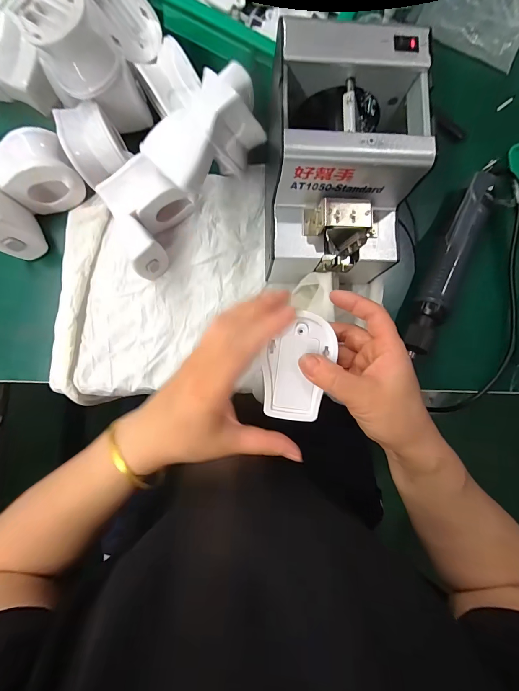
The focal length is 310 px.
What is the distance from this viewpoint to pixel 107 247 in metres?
0.365

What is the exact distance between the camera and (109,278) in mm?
364

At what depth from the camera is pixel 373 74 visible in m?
0.279

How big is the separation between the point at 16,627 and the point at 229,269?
343mm

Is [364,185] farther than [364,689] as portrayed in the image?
No

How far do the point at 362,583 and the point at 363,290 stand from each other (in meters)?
0.336

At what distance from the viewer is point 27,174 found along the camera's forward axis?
315mm

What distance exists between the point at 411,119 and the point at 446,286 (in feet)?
0.575

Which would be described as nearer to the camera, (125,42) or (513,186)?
(125,42)

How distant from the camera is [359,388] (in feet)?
0.800

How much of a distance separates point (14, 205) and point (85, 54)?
0.161 metres

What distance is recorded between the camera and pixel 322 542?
37.6 centimetres

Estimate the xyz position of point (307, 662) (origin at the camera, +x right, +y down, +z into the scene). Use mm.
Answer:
(50, 324, 319)

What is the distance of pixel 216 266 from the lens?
0.374m

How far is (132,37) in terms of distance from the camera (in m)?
0.340

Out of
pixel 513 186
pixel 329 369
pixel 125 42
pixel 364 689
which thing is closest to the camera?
pixel 329 369

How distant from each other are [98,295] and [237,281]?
0.161 m

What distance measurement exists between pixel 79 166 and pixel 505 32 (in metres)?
0.565

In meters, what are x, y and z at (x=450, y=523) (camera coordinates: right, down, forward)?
(0.164, 0.152, 0.268)

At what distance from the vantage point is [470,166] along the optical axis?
408mm

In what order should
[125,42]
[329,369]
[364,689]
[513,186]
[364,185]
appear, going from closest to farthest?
[329,369] → [364,185] → [364,689] → [125,42] → [513,186]

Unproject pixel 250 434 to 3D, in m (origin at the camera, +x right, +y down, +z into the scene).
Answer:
(-0.007, 0.069, 0.241)

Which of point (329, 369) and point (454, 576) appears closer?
point (329, 369)
